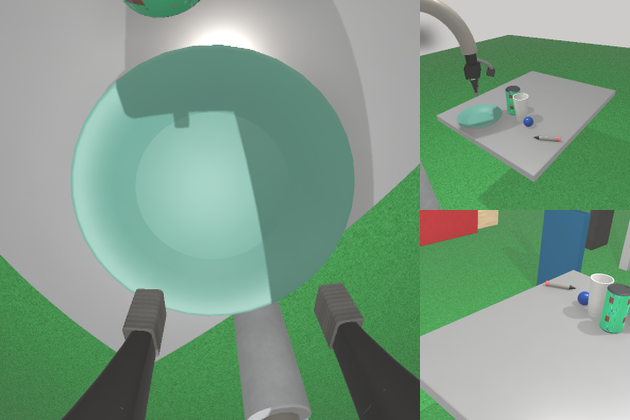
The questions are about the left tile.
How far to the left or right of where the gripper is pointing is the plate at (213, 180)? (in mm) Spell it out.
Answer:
Ten millimetres left
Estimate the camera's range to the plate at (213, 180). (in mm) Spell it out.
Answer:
Two hundred nine millimetres
